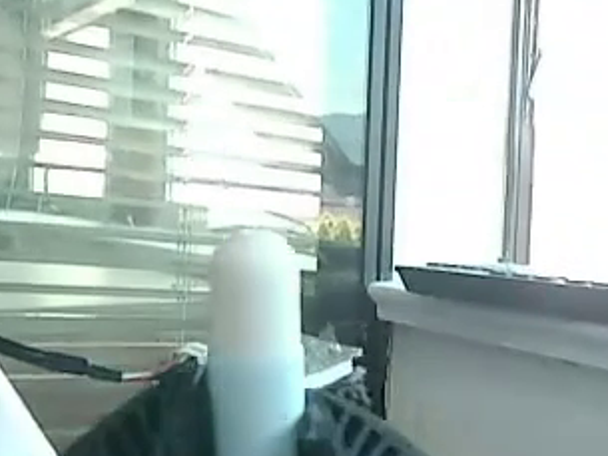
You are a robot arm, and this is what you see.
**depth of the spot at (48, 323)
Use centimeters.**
69.5 cm

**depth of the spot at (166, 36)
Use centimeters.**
73.2 cm

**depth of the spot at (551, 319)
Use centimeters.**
59.2 cm

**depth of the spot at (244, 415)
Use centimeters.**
12.1 cm

